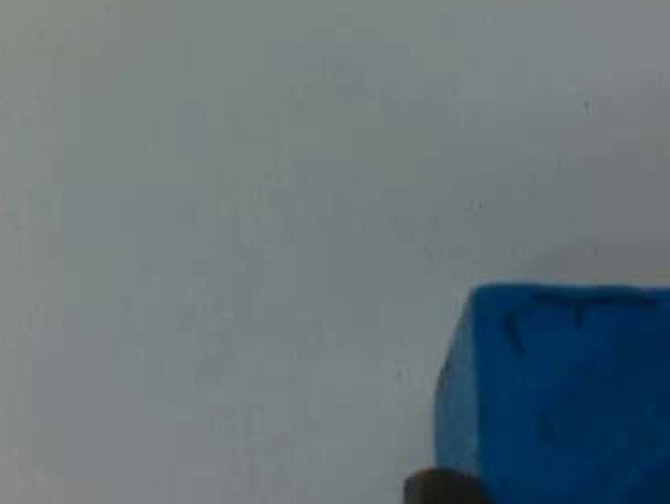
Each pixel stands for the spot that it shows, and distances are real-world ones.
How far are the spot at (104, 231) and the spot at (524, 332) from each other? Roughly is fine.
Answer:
approximately 8 centimeters
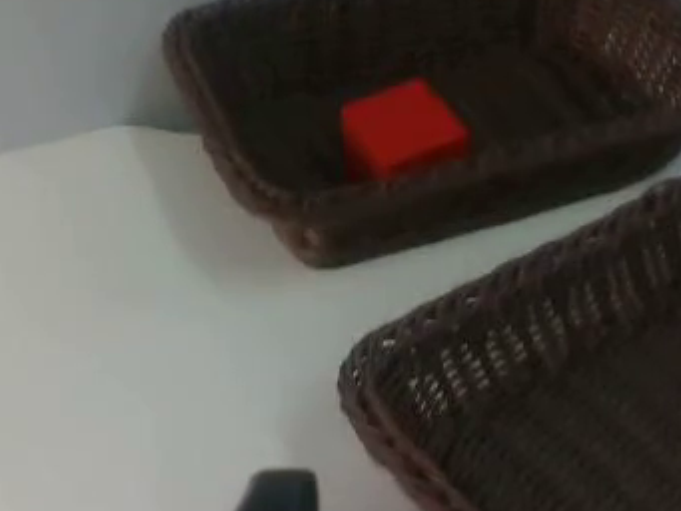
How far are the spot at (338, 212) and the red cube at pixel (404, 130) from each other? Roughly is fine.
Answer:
approximately 7 centimeters
